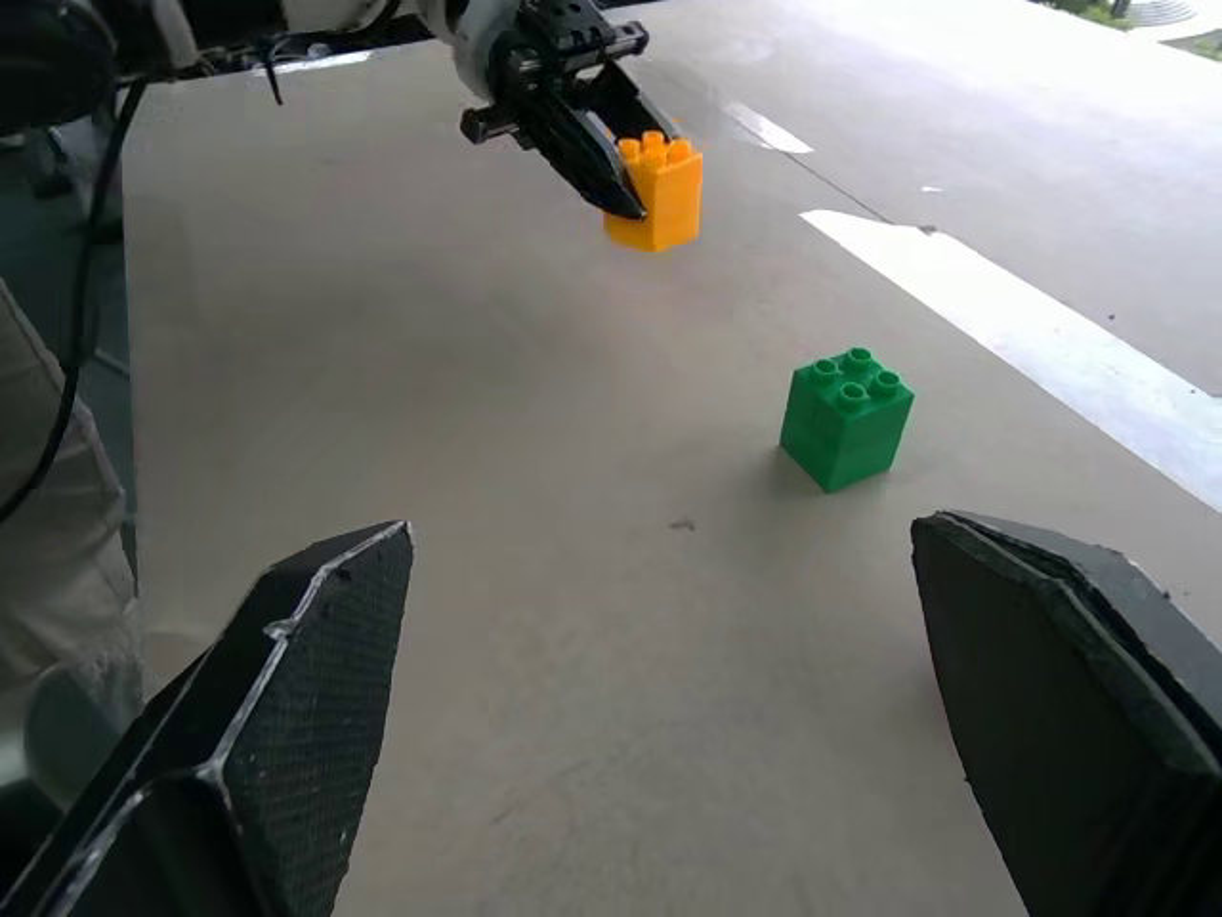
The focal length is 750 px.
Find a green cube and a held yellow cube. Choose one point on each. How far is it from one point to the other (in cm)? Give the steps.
Green cube: pixel (848, 415), depth ≈ 25.3 cm
Held yellow cube: pixel (655, 186), depth ≈ 32.6 cm
Gap across the image ≈ 12.0 cm
Depth gap = 32.6 − 25.3 = 7.3 cm
Straight-line distance = √(gap across the image² + depth gap²) = √(12.0² + 7.3²) = 14.0 cm
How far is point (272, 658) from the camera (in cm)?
6.5
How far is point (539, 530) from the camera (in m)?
0.27
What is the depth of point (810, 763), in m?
0.20
